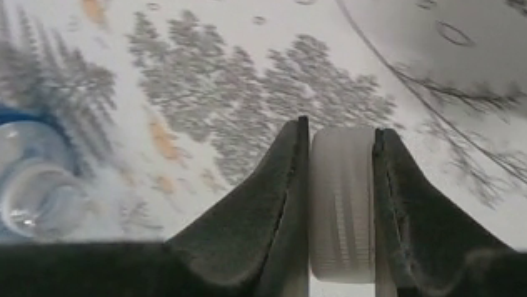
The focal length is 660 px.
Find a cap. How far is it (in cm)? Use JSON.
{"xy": [344, 224], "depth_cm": 12.9}
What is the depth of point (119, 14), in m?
0.234
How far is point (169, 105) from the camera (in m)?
0.241
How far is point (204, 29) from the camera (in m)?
0.205
